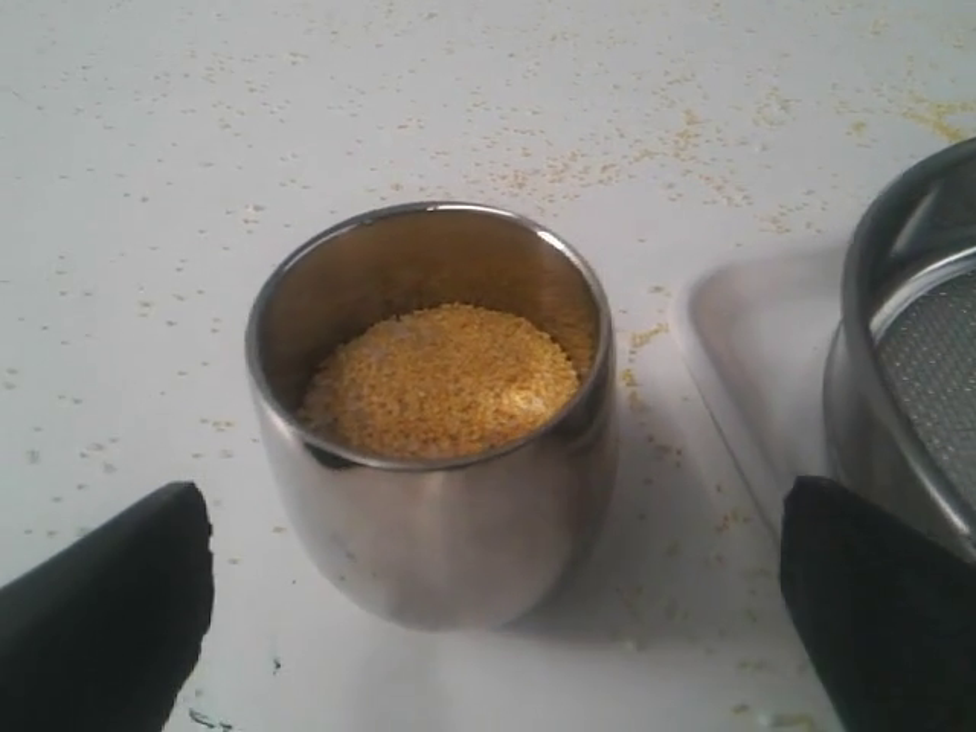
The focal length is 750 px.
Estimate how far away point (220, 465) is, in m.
0.207
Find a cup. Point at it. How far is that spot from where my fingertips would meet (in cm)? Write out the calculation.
Where the fingertips would meet: at (496, 532), depth ~ 12.0 cm
Cup: at (438, 545), depth ~ 12.9 cm
Forward = object depth - fingertip depth = 12.9 - 12.0 = 0.9 cm
Right of the fingertips ~ -1.0 cm
Down from the fingertips ~ 0.5 cm
Straight-line distance = sqrt(forward**2 + right**2 + down**2) = sqrt(0.9**2 + (-1.0)**2 + 0.5**2) = 1.4 cm
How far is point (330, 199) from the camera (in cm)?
28.7
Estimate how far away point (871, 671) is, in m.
0.096
